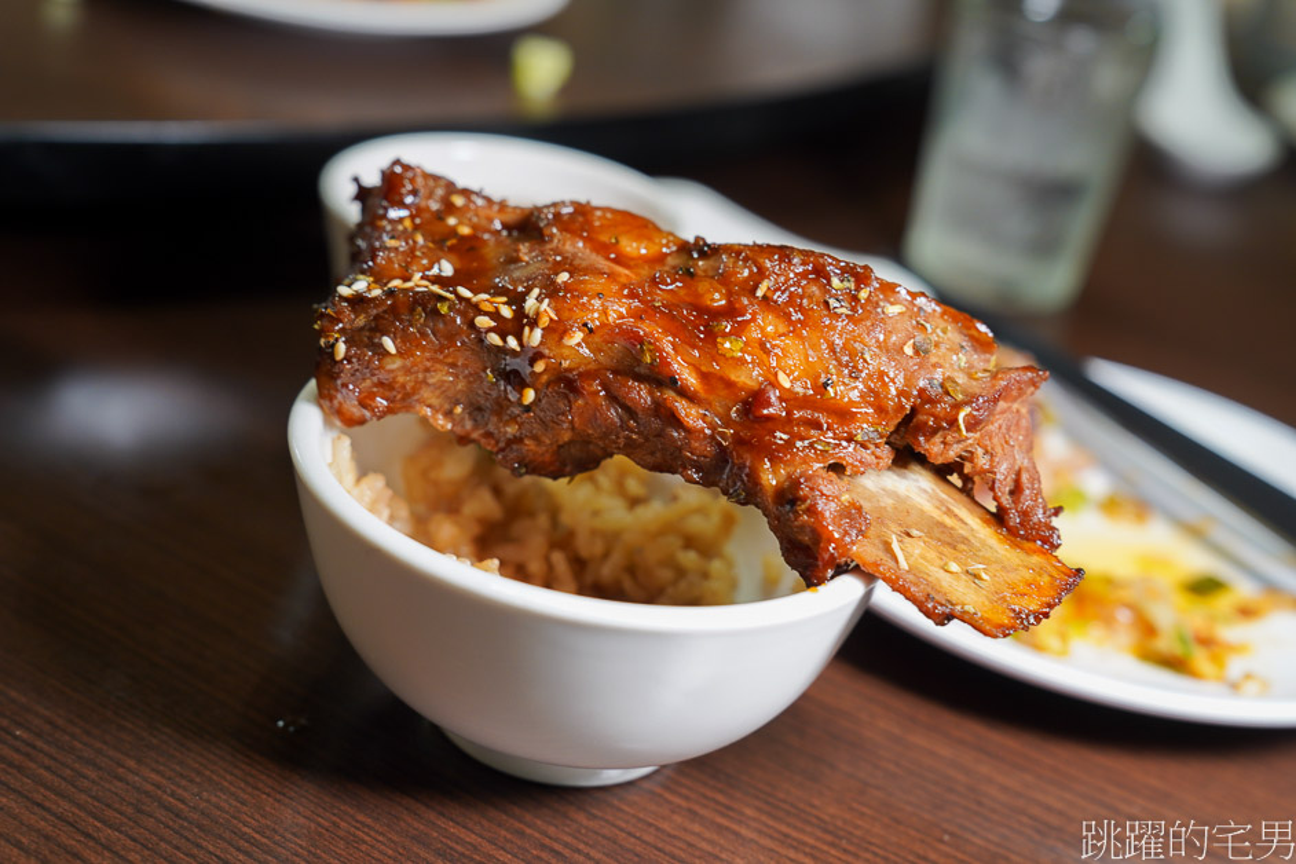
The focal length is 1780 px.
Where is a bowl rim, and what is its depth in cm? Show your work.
Position in the image: (523, 593)
Endpoints: (300, 482), (866, 597)
Size in pixels = √((866 − 300)² + (597 − 482)²) = 578 px
True size ≈ 10.8 cm
Distance = focal length × true size / size in pixels = 1780 × 10.8 / 578 = 33.3 cm
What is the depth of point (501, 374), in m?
0.355
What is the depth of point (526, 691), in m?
0.341
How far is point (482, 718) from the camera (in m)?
0.353
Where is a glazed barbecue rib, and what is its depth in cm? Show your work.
Position in the image: (707, 383)
Endpoints: (355, 262), (1049, 509)
Size in pixels = √((1049 − 355)² + (509 − 262)²) = 737 px
True size ≈ 14.8 cm
Distance = focal length × true size / size in pixels = 1780 × 14.8 / 737 = 35.7 cm
